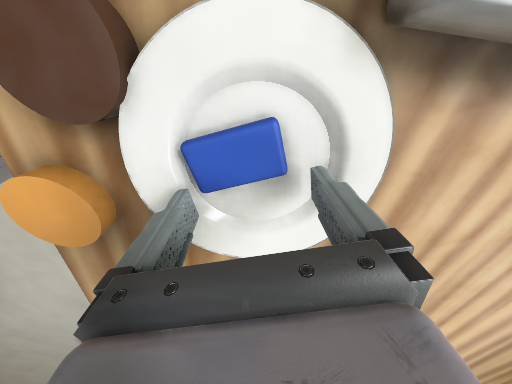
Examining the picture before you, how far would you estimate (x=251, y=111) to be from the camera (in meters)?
0.14

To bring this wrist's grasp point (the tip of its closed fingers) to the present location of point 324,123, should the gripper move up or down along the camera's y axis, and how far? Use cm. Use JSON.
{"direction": "up", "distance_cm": 5.2}

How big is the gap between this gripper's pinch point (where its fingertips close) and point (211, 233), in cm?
6.3

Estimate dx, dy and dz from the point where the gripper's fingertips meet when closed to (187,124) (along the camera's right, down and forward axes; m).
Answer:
(-0.047, -0.051, -0.012)

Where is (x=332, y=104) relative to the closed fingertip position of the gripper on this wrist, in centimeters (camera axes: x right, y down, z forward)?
(5.5, -6.0, -2.5)

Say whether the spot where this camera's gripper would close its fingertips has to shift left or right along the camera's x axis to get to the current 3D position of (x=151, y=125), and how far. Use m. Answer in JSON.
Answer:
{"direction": "left", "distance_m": 0.068}

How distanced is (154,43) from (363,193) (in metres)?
0.18

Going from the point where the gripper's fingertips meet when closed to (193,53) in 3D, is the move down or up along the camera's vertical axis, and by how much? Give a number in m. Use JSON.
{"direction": "up", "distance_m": 0.082}

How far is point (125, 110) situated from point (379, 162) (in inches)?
7.24

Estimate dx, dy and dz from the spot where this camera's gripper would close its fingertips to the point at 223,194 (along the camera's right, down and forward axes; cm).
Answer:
(-2.6, 0.1, 2.1)

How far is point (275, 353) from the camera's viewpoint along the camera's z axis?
4.1 cm

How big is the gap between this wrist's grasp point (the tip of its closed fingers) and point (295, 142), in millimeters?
53

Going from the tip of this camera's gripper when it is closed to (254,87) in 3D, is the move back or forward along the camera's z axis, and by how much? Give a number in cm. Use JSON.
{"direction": "back", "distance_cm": 2.3}

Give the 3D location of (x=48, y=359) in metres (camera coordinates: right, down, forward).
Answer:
(-2.659, 2.147, 2.446)

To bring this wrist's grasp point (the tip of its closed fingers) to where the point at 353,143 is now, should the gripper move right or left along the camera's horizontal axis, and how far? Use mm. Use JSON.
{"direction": "right", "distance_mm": 76}

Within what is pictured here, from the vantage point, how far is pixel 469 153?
0.528 feet

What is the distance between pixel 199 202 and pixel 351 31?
15.9 centimetres

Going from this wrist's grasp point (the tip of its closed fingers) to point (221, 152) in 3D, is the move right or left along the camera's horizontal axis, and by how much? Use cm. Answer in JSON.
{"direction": "left", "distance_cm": 2.1}

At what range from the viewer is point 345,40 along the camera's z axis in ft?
0.35

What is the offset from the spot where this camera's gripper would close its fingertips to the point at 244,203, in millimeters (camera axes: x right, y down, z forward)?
(-7, 10, 26)
